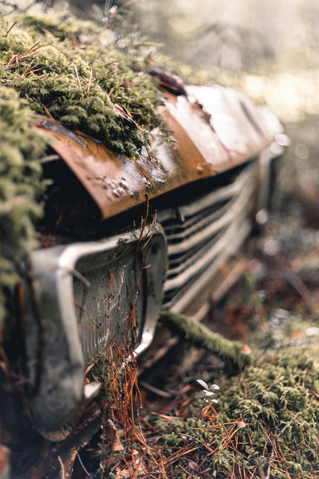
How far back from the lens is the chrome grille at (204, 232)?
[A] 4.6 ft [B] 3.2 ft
[A] 4.6 ft

